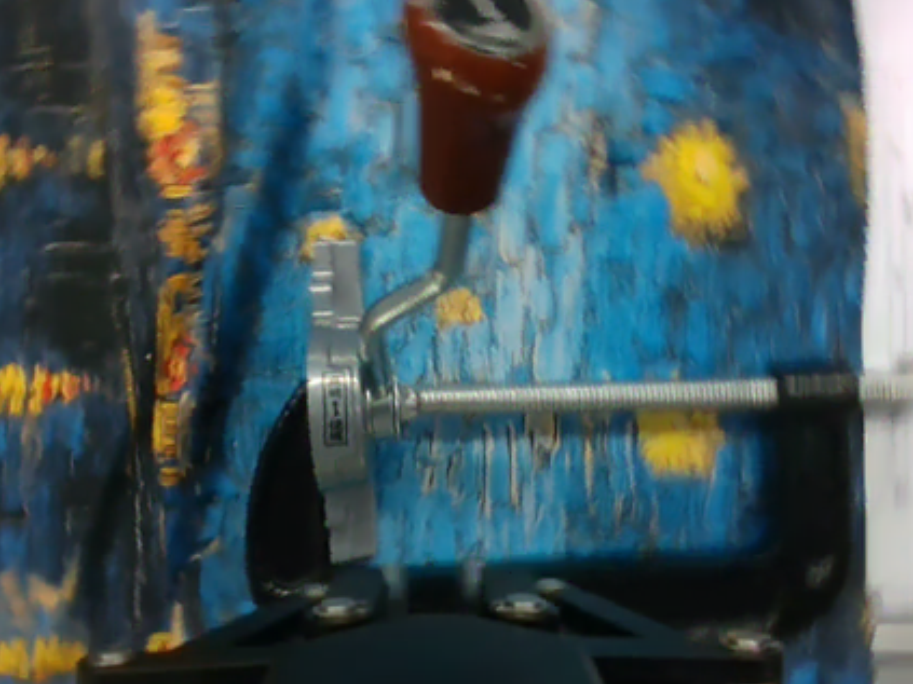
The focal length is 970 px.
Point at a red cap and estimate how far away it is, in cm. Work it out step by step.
Pixel: (475, 65)
Edges: (417, 83), (540, 83)
Apparent span = 540 - 417 = 123 px
Actual span ~ 3.5 cm
Distance from the camera = focal length * actual span / apparent span = 970 * 3.5 / 123 = 27.6 cm
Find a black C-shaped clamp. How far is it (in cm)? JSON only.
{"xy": [292, 516], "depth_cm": 46.9}
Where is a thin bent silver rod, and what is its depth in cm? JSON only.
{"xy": [398, 305], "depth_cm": 37.1}
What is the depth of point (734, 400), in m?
0.478
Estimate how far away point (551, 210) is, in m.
0.492
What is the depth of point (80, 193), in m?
0.474
